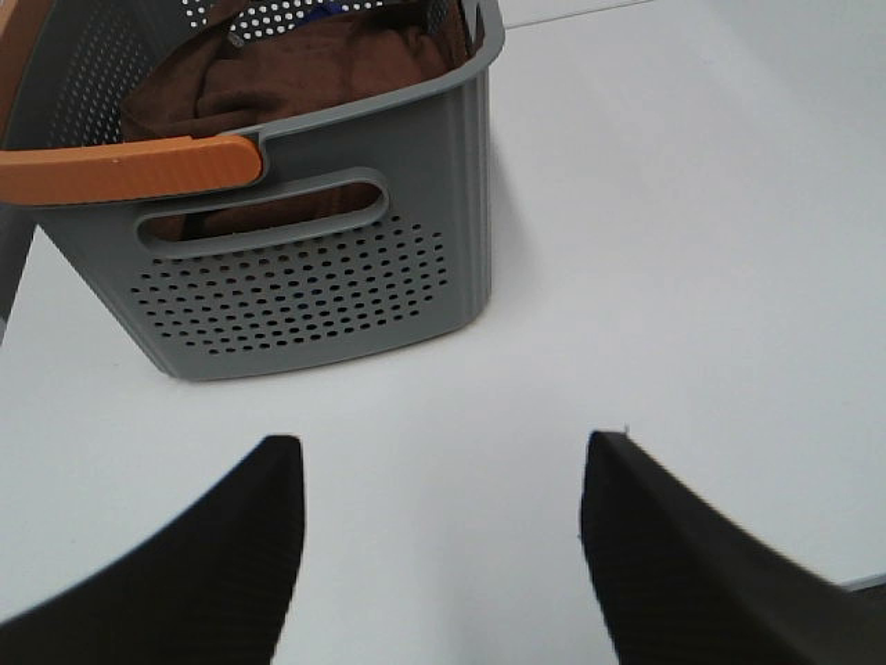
What's the distance from the claw tips to the orange handle @ (125, 169)? Measure in cm.
Answer: Something like 23.3 centimeters.
What's the distance from the claw tips to the grey perforated basket @ (317, 284)? Measure in cm.
Answer: Something like 26.7 centimeters.
What's the distance from the claw tips to the dark reddish-brown towel @ (298, 76)? Measure in cm.
Answer: Something like 37.5 centimeters.
